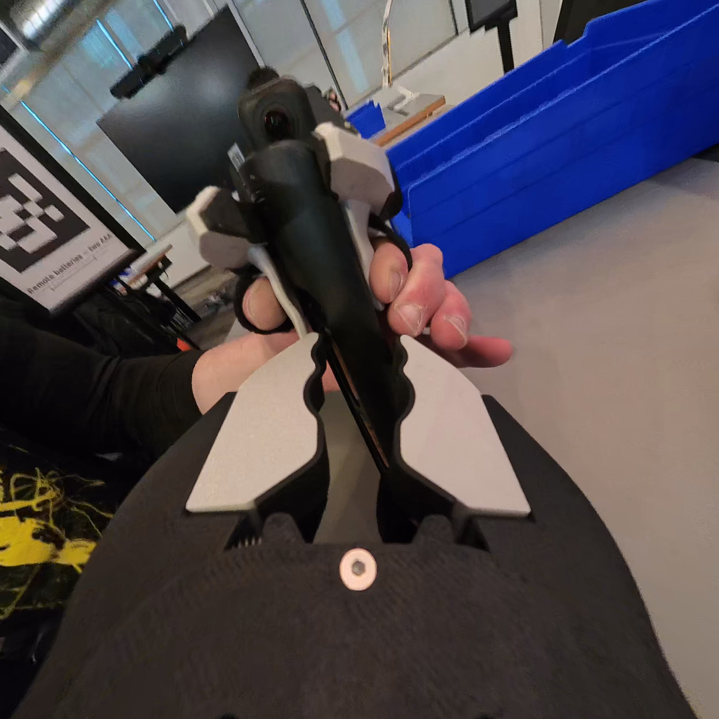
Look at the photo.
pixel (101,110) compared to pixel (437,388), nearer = pixel (437,388)
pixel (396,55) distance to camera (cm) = 380.7
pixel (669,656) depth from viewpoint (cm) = 10.1
